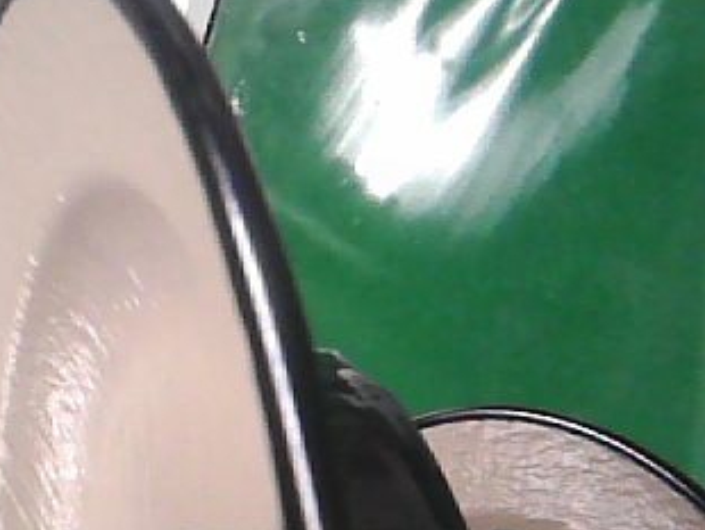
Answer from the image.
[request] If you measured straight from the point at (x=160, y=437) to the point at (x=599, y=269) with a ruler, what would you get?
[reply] 48.1 cm
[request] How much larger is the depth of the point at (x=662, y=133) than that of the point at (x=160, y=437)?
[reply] 45.6 cm
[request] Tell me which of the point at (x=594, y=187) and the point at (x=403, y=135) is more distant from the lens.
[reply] the point at (x=403, y=135)
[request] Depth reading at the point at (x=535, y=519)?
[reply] 30.8 cm
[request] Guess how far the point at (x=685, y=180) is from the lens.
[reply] 62.3 cm
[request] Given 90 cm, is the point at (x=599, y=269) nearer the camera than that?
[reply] yes
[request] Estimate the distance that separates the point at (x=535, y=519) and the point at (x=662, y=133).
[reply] 39.6 cm
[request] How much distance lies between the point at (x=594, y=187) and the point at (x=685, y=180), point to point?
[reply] 6.6 cm
